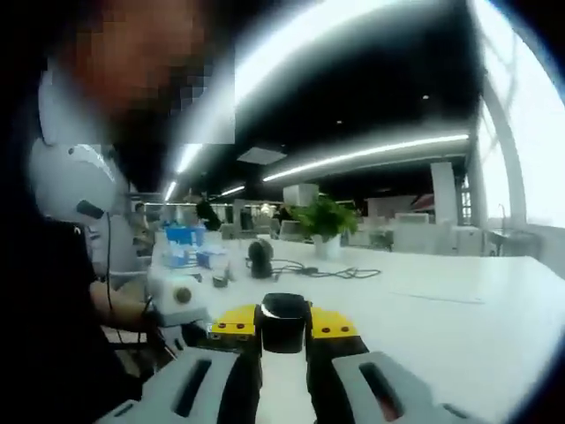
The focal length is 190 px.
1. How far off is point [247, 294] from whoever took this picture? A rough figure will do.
Approx. 0.5 m.
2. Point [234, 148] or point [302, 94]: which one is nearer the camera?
Point [302, 94].
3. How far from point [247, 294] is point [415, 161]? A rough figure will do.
Approx. 5.0 m.
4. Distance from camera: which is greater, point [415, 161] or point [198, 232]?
Point [415, 161].
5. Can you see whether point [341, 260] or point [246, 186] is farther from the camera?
Point [246, 186].
